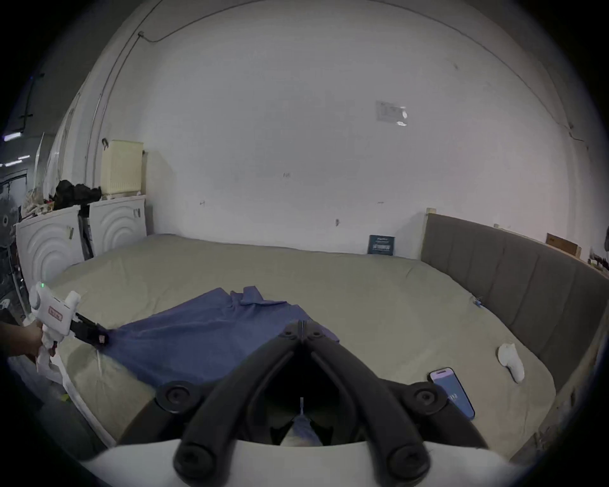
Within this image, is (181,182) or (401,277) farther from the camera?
(181,182)

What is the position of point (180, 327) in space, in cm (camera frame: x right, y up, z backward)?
(-30.9, -20.9, -34.8)

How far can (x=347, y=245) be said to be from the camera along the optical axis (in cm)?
116.8

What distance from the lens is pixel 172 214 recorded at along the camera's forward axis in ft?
4.100

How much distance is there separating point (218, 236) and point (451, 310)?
141.1 cm

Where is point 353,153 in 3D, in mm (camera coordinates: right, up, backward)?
(309, 571, -1025)

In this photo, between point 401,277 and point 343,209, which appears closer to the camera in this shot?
point 401,277

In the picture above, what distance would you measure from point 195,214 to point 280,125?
2.970ft

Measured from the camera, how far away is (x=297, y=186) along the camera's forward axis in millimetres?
1110

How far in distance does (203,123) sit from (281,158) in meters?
0.740

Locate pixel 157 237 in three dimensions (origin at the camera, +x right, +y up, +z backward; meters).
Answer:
(-1.168, 0.053, -1.128)

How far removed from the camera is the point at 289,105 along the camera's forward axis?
3.207ft

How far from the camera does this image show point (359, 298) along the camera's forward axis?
585 millimetres

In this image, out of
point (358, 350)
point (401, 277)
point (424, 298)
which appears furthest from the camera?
point (401, 277)

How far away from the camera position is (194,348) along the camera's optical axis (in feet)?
1.011

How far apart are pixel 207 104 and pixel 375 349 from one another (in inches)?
69.26

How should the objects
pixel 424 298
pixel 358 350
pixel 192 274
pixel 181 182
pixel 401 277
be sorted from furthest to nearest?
pixel 181 182 → pixel 401 277 → pixel 192 274 → pixel 424 298 → pixel 358 350

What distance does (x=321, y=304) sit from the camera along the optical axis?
0.542 metres

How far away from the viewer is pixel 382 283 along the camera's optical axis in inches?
27.18

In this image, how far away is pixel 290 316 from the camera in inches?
18.05

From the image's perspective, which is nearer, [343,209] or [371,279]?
[371,279]

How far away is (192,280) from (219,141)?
1019mm

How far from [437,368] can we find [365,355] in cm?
18.2
